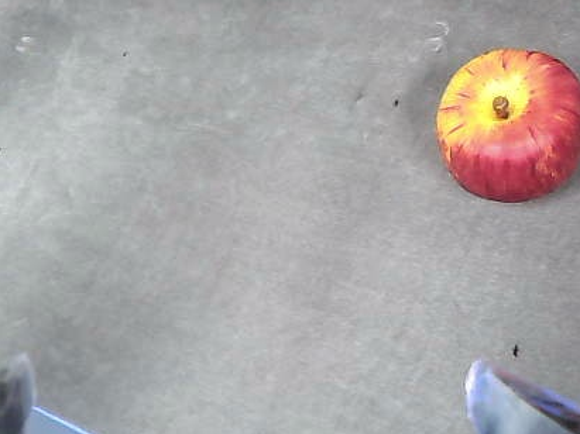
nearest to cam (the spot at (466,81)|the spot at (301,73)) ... the spot at (466,81)
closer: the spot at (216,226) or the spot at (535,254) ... the spot at (535,254)
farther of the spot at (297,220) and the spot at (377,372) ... the spot at (297,220)
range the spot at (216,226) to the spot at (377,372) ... 5 inches
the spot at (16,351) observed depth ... 16 inches
